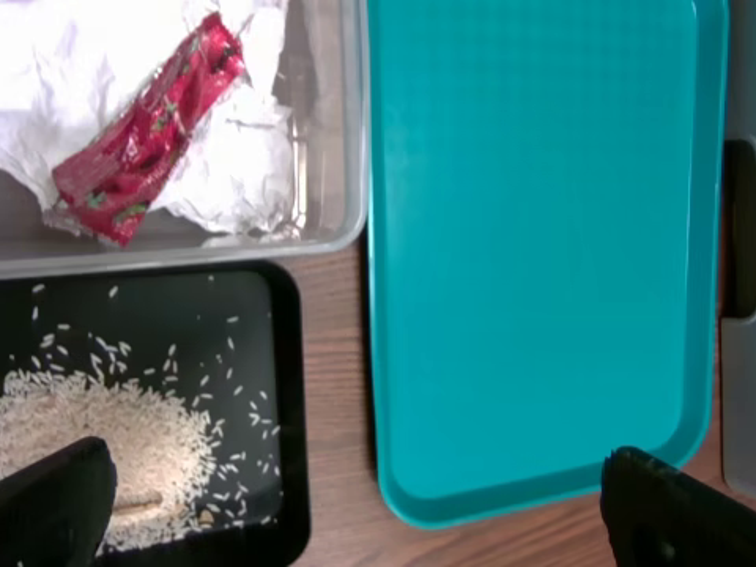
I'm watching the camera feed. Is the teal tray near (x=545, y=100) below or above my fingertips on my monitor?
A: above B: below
A
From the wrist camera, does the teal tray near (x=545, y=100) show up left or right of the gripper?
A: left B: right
B
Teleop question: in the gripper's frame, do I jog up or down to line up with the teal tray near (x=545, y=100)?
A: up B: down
A
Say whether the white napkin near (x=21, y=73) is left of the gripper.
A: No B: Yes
B
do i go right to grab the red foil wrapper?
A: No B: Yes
A
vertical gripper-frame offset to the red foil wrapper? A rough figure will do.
Up 1 cm
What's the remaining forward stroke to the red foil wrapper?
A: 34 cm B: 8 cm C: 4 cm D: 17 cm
D
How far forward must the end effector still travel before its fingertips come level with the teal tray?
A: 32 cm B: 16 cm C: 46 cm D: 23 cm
A
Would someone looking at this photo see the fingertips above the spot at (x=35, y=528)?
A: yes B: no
A
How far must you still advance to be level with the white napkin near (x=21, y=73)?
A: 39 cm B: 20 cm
B
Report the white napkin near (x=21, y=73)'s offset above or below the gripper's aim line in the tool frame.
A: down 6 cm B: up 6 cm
B
